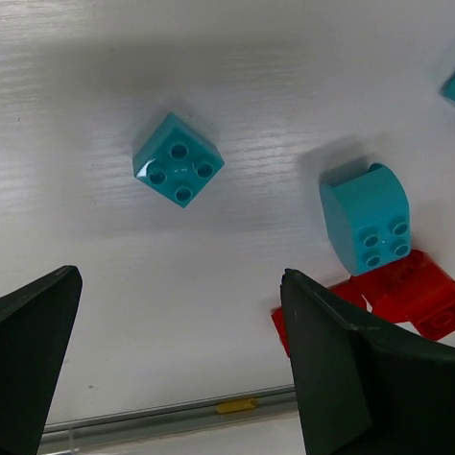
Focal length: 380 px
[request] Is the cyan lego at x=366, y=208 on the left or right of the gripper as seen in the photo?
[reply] right
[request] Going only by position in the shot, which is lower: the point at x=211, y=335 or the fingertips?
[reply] the point at x=211, y=335
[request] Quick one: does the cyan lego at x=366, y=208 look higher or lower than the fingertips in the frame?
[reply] higher
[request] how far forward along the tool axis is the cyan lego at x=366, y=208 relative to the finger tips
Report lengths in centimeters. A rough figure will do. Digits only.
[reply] 5
